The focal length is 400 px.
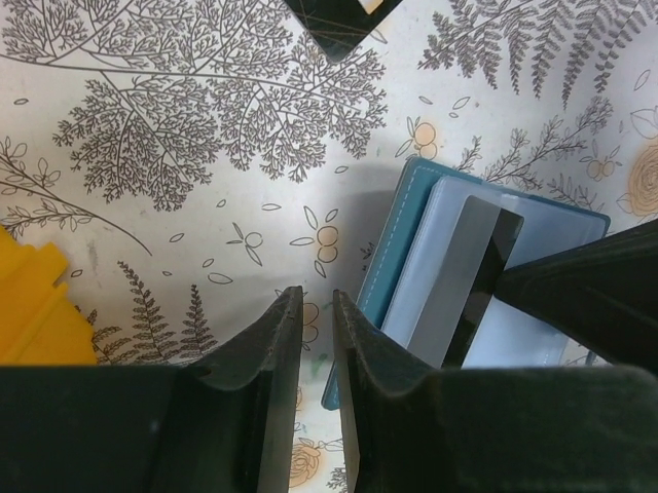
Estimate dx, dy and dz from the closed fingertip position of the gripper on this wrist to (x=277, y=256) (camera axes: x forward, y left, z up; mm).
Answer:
(19, 17, 15)

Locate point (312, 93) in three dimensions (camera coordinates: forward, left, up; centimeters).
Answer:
(15.5, 0.4, 6.0)

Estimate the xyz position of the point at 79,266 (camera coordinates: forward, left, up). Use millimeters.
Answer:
(146, 88, -6)

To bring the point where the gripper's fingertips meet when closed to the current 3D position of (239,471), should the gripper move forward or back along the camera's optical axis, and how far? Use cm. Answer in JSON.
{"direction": "back", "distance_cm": 9.6}

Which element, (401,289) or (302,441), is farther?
(302,441)

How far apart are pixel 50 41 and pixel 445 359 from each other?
19.9 cm

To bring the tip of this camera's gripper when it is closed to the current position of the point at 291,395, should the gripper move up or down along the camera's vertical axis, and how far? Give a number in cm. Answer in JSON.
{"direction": "down", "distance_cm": 1.8}

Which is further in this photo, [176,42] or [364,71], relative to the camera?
[364,71]

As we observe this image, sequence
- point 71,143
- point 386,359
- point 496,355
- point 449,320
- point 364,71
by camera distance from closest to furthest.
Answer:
point 386,359, point 71,143, point 364,71, point 449,320, point 496,355

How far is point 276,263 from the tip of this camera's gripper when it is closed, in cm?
2.9

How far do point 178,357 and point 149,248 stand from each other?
0.159ft

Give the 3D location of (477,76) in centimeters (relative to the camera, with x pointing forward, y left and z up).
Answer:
(17.5, -6.8, 7.6)

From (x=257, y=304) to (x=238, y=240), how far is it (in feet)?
0.096

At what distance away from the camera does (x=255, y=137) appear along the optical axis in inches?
6.03

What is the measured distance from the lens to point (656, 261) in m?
0.147

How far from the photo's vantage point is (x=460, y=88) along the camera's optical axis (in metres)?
0.174

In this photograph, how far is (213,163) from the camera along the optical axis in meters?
0.151

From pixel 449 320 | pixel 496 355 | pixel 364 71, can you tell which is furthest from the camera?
pixel 496 355

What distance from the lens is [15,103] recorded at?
0.127 m

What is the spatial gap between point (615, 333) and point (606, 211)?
8.8cm

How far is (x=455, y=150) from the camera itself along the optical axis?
0.181 m

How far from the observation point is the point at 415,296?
0.167m

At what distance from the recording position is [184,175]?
14.9 cm

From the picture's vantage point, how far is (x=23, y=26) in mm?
123

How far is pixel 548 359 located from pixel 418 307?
107 mm

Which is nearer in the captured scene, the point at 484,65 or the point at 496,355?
the point at 484,65

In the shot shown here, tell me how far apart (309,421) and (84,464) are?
7.15 inches
